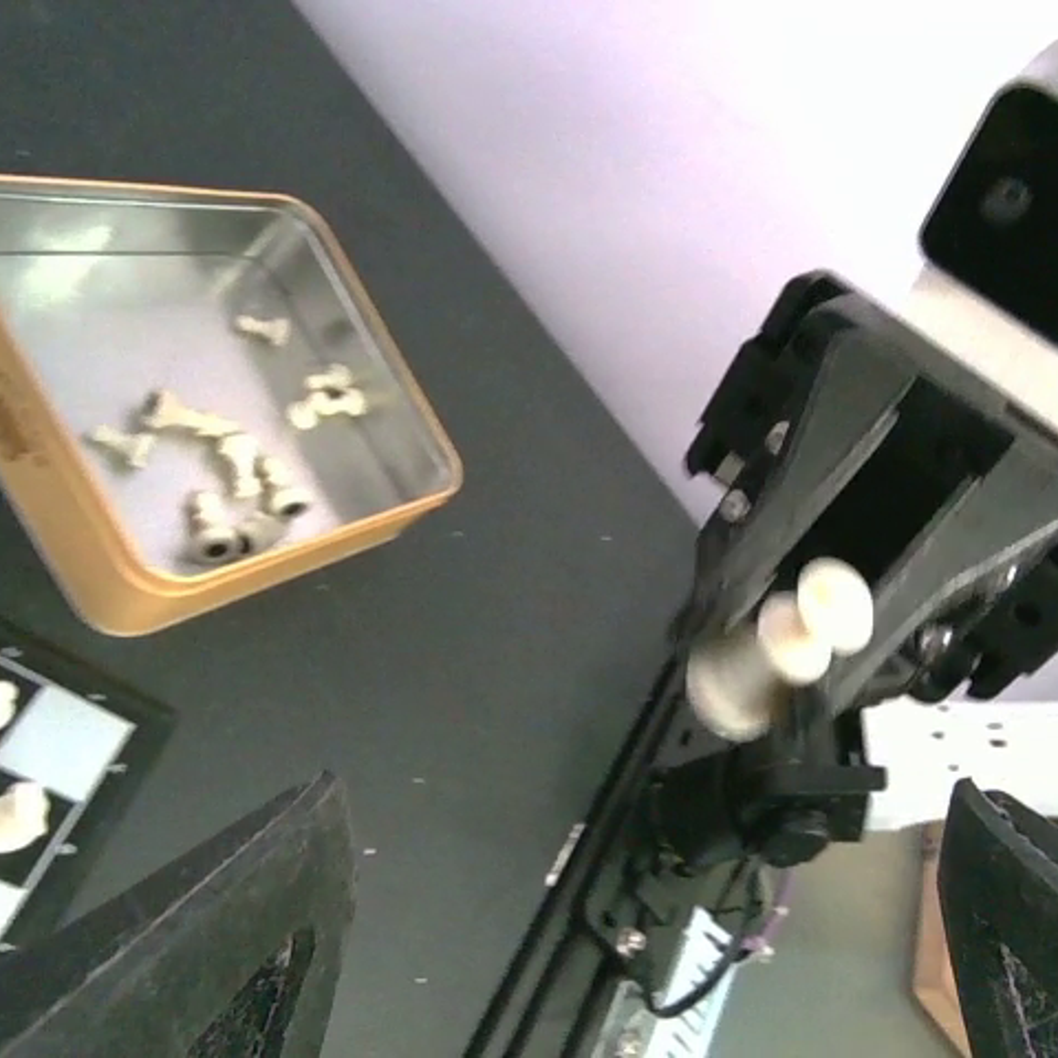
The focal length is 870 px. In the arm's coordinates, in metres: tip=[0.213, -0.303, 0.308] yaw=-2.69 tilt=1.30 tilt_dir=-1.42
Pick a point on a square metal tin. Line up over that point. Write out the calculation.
Square metal tin: pixel (3, 408)
Where the gripper would land: left of the picture
Offset right in the picture ≈ -0.086 m (measured parallel to the ground, though from here the point appears right of the landing spot)
Offset up in the picture ≈ 0.212 m
Picture right, in the arm's axes = (cos(yaw), sin(yaw)) = (cos(-2.69), sin(-2.69)) = (-0.900, -0.436)
Picture up, in the arm's axes = (-sin(yaw), cos(yaw)) = (0.436, -0.900)
Move = offset right × picture right + offset up × picture up = -0.086 × (-0.900, -0.436) + 0.212 × (0.436, -0.900) = (0.170, -0.153) m
Target = tip + move = (0.213, -0.303) + (0.170, -0.153) = (0.383, -0.456) m
Length of the move = √(0.170² + (-0.153)²) = 0.229 m
Lined up before moving (within 0.02 m)? 0.229 ≥ 0.02, so no
